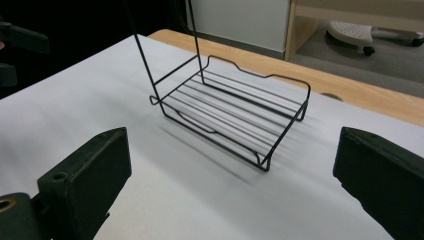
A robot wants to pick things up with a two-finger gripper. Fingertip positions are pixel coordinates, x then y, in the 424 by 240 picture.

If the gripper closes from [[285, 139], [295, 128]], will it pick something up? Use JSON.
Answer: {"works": false, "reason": "too_narrow"}

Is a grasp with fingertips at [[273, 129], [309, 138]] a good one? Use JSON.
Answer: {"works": true}

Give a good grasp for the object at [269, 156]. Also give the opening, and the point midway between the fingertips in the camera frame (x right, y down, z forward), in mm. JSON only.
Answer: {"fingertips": [[281, 130], [299, 137]], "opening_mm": 26, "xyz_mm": [111, 20, 304]}

